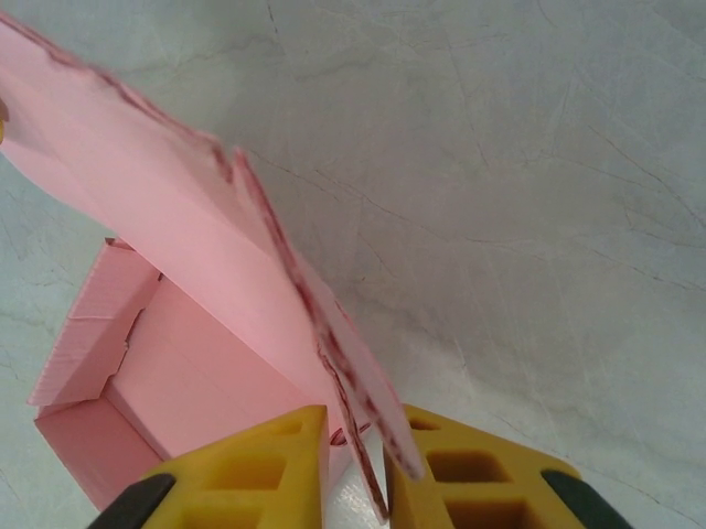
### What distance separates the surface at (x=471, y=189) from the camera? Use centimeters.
Close to 18.4 centimeters.

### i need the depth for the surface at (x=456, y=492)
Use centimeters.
5.9 centimeters, roughly.

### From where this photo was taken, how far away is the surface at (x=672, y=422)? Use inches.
The surface at (x=672, y=422) sits about 6.0 inches away.

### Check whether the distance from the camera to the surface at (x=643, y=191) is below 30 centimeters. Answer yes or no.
yes

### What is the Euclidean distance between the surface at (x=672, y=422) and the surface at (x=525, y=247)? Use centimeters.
Somewhere around 8.0 centimeters.

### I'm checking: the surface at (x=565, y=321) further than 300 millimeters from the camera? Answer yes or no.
no

